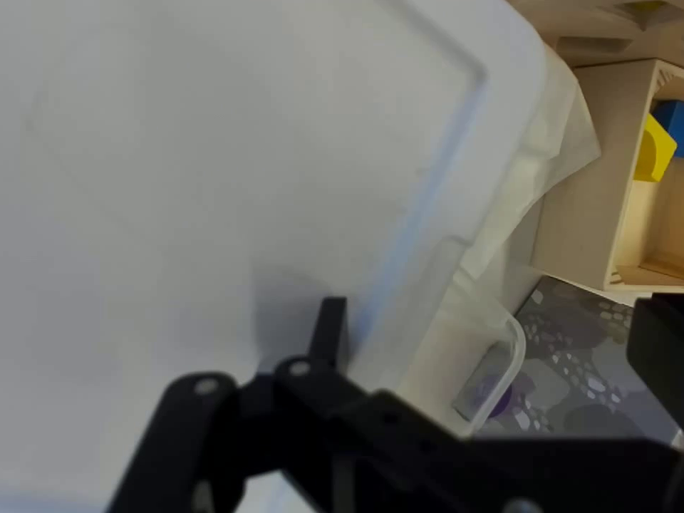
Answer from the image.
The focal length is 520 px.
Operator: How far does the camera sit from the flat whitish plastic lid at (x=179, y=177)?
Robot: Somewhere near 14.6 cm.
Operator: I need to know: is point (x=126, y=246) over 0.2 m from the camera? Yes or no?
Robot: No
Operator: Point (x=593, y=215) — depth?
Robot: 30.5 cm.
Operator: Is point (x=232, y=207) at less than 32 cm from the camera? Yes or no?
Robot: Yes
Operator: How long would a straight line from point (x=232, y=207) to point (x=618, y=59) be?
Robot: Estimated: 25.4 cm.
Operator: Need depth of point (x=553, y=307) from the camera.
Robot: The camera is 33.3 cm from point (x=553, y=307).
